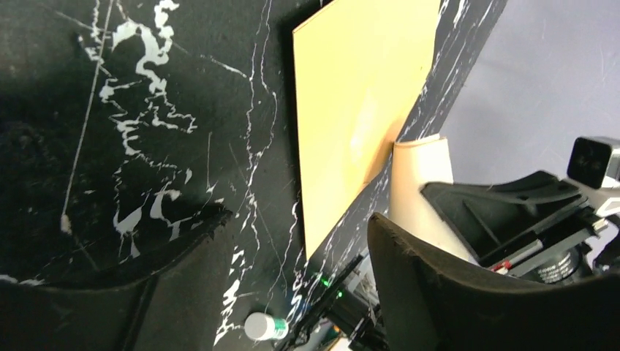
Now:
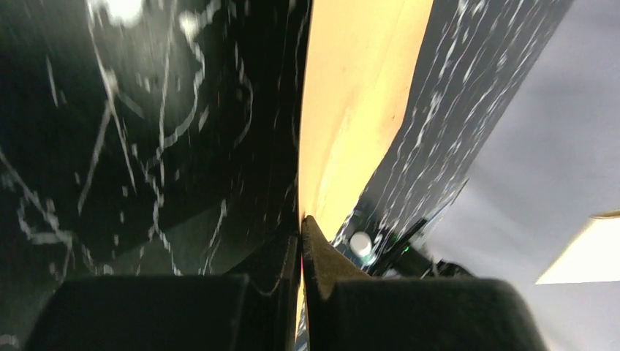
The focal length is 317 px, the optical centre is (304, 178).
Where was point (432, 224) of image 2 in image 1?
[368, 259]
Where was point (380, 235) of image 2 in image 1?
[299, 295]
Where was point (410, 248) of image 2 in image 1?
[344, 292]
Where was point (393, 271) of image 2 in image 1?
[326, 319]
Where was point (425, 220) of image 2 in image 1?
[361, 257]
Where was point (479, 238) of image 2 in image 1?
hidden
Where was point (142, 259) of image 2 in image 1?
out of view
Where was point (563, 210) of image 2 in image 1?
hidden
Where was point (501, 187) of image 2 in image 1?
hidden
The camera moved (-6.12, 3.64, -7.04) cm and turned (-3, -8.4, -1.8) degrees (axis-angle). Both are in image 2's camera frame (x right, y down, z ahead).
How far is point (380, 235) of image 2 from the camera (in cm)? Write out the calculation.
Same point in image 1: (299, 295)
Lens distortion: small
With the camera's turn undone = (299, 295) rotated by (3, 8.4, 1.8) degrees = (342, 278)
Parallax in y = 278 - 235 = 43 px
Pixels from centre = 278 - 178 = 100 px
Depth = (focal length * move down - pixels from centre * move ahead) / parallax = (317 * 3.64 - 100 * (-7.04)) / 43 = (1153.88 - (-704)) / 43 = 1857.88 / 43 = 43.2 cm
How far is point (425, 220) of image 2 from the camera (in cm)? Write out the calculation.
Same point in image 1: (361, 257)
Lens distortion: small
With the camera's turn undone = (361, 257) rotated by (3, 8.4, 1.8) degrees = (407, 245)
Parallax in y = 245 - 220 = 25 px
Pixels from centre = 245 - 178 = 67 px
Depth = (focal length * move down - pixels from centre * move ahead) / parallax = (317 * 3.64 - 67 * (-7.04)) / 25 = (1153.88 - (-471.68)) / 25 = 1625.56 / 25 = 65.0 cm
